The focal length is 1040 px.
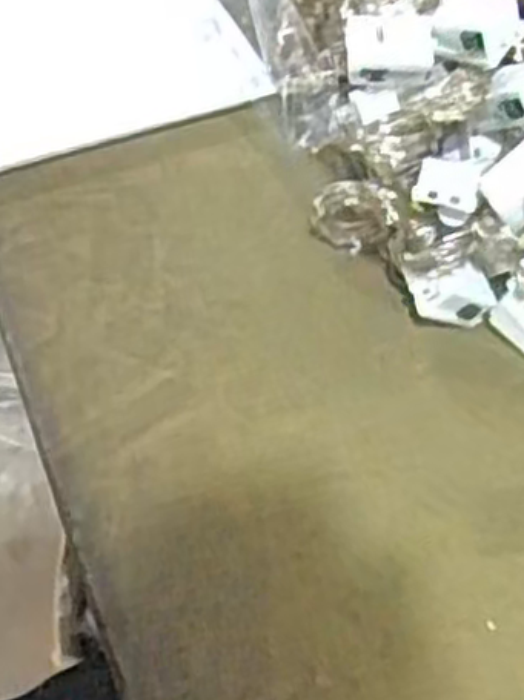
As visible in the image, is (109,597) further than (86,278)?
No

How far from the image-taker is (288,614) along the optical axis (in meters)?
0.285

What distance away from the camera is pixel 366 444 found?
1.042ft

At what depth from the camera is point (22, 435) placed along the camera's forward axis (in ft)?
3.568

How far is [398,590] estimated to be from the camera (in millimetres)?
292

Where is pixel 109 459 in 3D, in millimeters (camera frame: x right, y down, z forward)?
(-44, 31, 304)

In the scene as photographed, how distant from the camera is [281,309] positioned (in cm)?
34.5

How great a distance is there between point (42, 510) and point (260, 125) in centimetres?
71.1

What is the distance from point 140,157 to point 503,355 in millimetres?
146

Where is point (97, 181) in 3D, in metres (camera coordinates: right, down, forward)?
(-0.058, -0.060, 0.365)

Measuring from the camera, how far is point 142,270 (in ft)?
1.130

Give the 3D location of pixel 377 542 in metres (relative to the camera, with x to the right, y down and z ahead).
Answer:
(0.032, 0.054, 0.299)

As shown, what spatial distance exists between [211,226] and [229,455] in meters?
0.090

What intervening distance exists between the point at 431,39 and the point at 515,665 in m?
0.188

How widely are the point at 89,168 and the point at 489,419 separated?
6.42 inches

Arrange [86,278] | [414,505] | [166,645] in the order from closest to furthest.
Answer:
1. [166,645]
2. [414,505]
3. [86,278]

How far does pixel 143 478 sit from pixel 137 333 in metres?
0.051

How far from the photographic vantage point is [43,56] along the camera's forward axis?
0.392 metres

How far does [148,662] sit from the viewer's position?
0.272 meters

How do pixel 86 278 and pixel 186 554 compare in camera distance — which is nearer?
pixel 186 554

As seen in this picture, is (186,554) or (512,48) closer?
(186,554)

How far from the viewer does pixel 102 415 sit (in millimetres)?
313

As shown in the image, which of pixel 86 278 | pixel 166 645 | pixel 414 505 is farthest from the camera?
pixel 86 278
